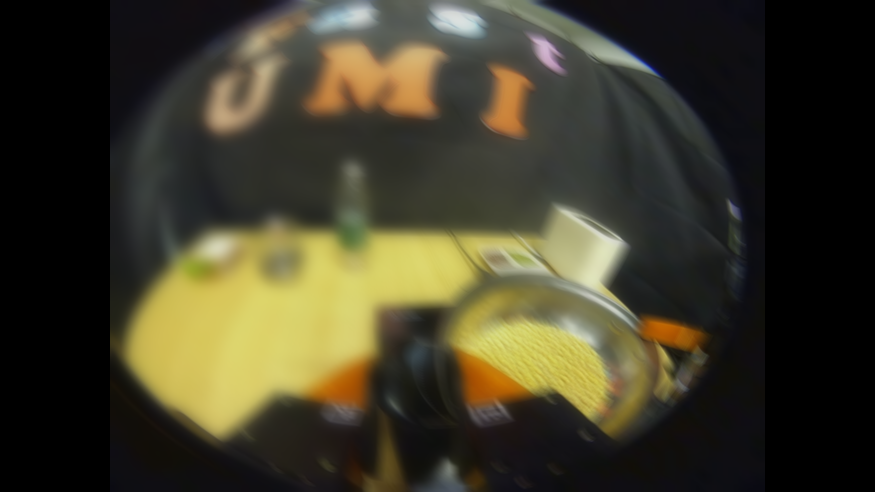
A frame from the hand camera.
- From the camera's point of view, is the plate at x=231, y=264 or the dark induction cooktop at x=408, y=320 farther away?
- The plate.
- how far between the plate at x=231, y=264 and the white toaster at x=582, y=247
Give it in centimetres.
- Estimated: 76.2 centimetres.
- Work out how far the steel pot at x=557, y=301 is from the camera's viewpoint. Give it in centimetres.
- Depth: 25.4 centimetres.
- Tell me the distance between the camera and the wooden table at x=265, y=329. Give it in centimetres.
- Somewhere near 22.6 centimetres.
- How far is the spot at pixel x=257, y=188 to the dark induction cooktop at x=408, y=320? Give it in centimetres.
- Straight line: 64.0 centimetres.
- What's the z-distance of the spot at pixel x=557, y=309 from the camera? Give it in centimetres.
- It's 25.3 centimetres away.
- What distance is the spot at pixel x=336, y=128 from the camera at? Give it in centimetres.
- The camera is 46.5 centimetres from the spot at pixel x=336, y=128.
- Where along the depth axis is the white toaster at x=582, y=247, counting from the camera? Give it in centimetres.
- Looks like 40.9 centimetres.
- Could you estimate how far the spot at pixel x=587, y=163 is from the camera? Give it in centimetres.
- That's 69.1 centimetres.
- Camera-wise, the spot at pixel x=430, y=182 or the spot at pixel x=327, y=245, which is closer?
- The spot at pixel x=327, y=245 is the nearer one.
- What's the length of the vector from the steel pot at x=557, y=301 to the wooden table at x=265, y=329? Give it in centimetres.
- I'd say 42.2 centimetres.
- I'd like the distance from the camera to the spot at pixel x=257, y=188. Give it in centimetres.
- Its depth is about 47.8 centimetres.
